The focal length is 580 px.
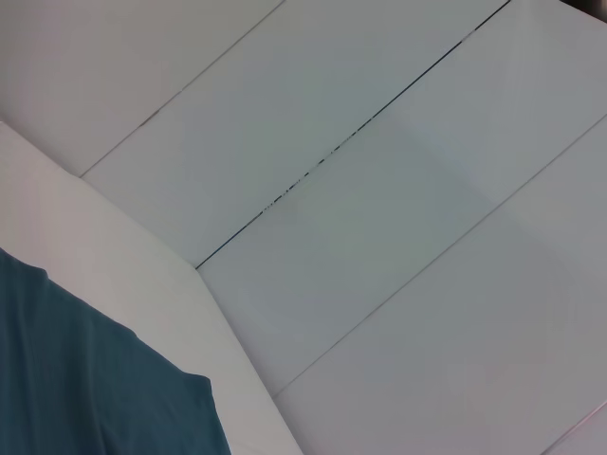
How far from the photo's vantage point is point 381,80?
4.163 feet

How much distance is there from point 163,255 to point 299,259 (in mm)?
287

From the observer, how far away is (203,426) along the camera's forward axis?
0.73 m

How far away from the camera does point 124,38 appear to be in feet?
3.25

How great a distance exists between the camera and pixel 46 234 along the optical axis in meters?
0.76

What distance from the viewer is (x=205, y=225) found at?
4.242ft

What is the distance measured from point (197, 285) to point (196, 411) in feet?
1.79

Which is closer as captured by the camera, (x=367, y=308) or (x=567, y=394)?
(x=567, y=394)

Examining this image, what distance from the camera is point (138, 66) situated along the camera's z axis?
102.9cm

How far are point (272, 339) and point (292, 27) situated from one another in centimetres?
62.5

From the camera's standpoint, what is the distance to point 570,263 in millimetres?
1015

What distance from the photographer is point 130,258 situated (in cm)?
99.9

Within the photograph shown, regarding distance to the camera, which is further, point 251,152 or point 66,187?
point 251,152

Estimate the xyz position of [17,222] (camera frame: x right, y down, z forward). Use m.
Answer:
(-0.340, -0.011, 0.709)

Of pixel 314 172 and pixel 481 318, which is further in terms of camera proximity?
pixel 314 172

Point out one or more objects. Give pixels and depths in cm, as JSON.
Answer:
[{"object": "shirt", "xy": [85, 378], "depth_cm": 55.5}, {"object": "tiled floor", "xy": [398, 190], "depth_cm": 122.6}]

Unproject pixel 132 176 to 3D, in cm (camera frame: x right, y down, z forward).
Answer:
(-32.4, -10.7, 114.1)

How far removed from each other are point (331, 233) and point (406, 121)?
11.94 inches
